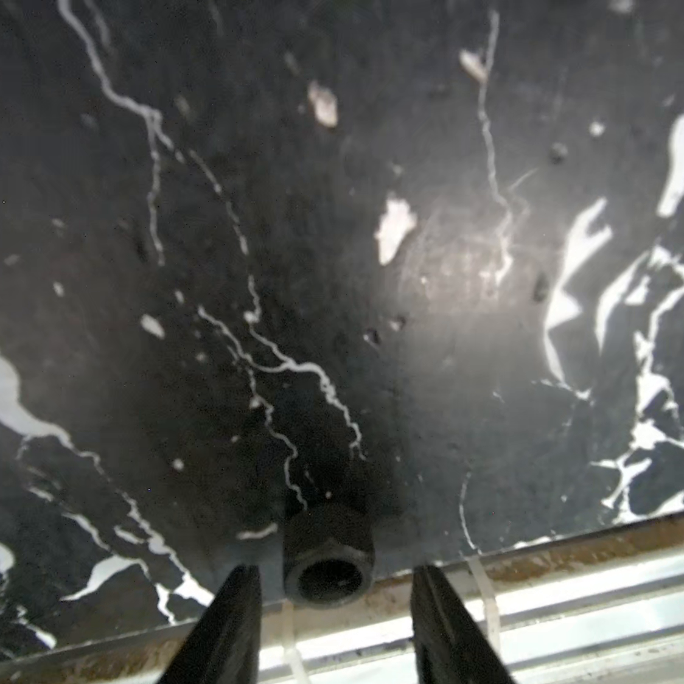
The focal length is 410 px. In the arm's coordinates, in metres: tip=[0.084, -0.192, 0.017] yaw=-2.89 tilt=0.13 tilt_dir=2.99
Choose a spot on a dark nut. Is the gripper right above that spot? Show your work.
Dark nut: at (328, 556)
Where the gripper would land: (339, 578)
Gap right in the picture ≈ -0.003 m
Gap up in the picture ≈ 0.010 m
Picture right, in the arm's axes = (cos(yaw), sin(yaw)) = (cos(-2.89), sin(-2.89)) = (-0.969, -0.249)
Picture up, in the arm's axes = (-sin(yaw), cos(yaw)) = (0.249, -0.969)
Move = gap right × picture right + gap up × picture up = -0.003 × (-0.969, -0.249) + 0.010 × (0.249, -0.969) = (0.005, -0.009) m
New position = tip + move = (0.084, -0.192) + (0.005, -0.009) = (0.089, -0.201) m
Distance to move = √(0.005² + (-0.009)²) = 0.010 m
Lined up (within 0.02 m)? 0.010 < 0.02, so yes
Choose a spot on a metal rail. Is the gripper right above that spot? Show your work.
Metal rail: at (653, 569)
Where the gripper would land: (339, 578)
Gap right in the picture ≈ 0.096 m
Gap up in the picture ≈ -0.024 m, ignoring height (the point only appears above the landing spot because of the viewpoint)
Picture right, in the arm's axes = (cos(yaw), sin(yaw)) = (cos(-2.89), sin(-2.89)) = (-0.969, -0.249)
Picture up, in the arm's axes = (-sin(yaw), cos(yaw)) = (0.249, -0.969)
Move = gap right × picture right + gap up × picture up = 0.096 × (-0.969, -0.249) + (-0.024) × (0.249, -0.969) = (-0.099, -0.001) m
New position = tip + move = (0.084, -0.192) + (-0.099, -0.001) = (-0.015, -0.193) m
Distance to move = √((-0.099)² + (-0.001)²) = 0.099 m
Lined up (within 0.02 m)? 0.099 ≥ 0.02, so no
